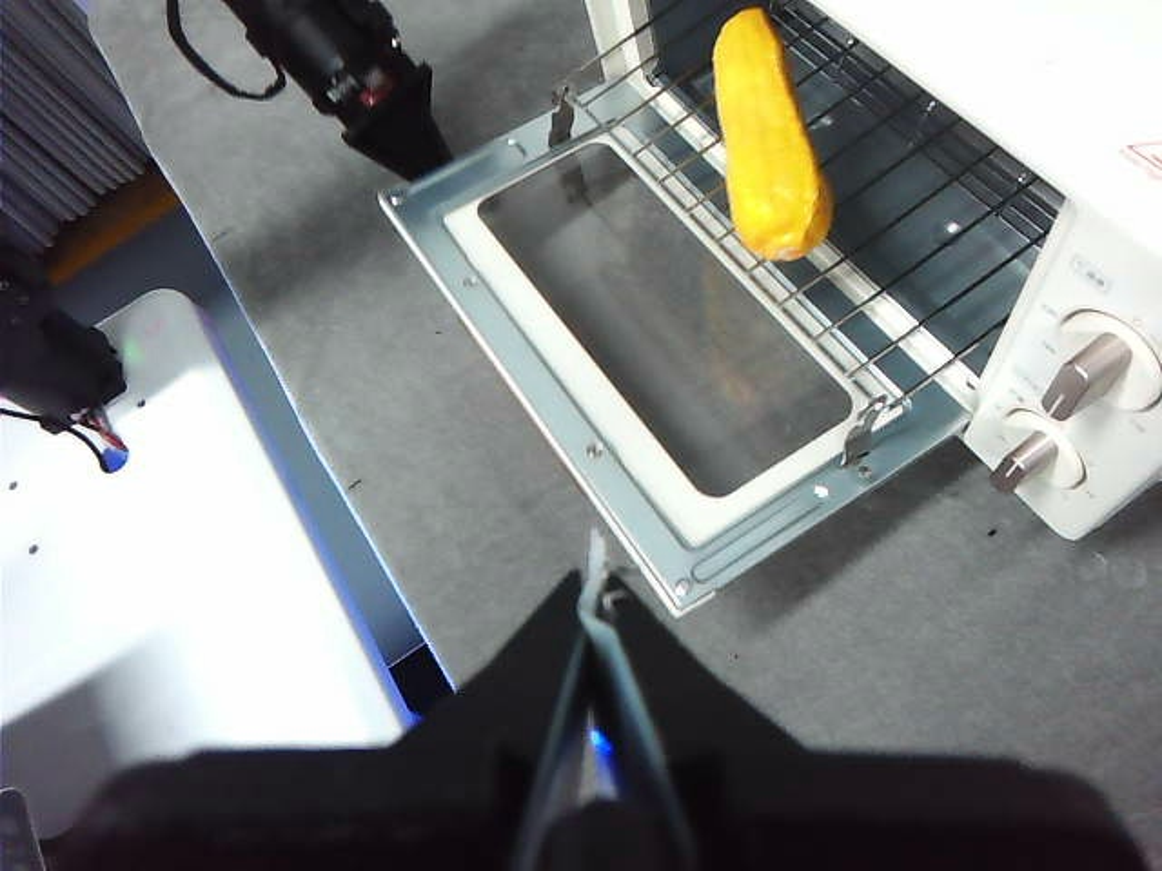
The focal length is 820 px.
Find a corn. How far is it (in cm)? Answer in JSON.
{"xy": [772, 137], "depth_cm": 35.3}
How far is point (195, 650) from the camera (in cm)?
44.4
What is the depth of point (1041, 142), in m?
0.23
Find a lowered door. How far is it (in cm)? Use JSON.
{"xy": [536, 363], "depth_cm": 40.9}
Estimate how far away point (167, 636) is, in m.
0.45
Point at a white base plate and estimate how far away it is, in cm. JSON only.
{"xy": [184, 547], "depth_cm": 46.9}
